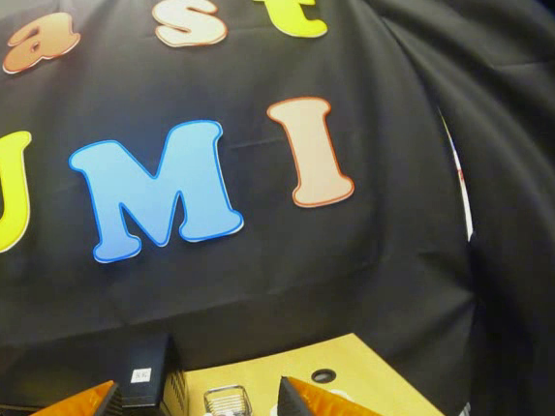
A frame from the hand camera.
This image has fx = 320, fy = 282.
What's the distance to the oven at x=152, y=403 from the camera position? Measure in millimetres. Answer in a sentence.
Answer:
The range from the camera to the oven at x=152, y=403 is 295 millimetres.
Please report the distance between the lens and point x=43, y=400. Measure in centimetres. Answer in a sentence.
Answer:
Looking through the camera, point x=43, y=400 is about 26 centimetres away.
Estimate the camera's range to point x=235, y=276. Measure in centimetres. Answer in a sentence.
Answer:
Point x=235, y=276 appears at a camera distance of 67 centimetres.
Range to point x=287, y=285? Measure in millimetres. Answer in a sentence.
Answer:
The estimated depth of point x=287, y=285 from the camera is 695 millimetres.
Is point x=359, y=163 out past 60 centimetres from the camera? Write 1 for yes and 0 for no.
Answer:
1
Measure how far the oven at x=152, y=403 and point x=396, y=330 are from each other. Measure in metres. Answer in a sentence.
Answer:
The distance of the oven at x=152, y=403 from point x=396, y=330 is about 0.65 metres.
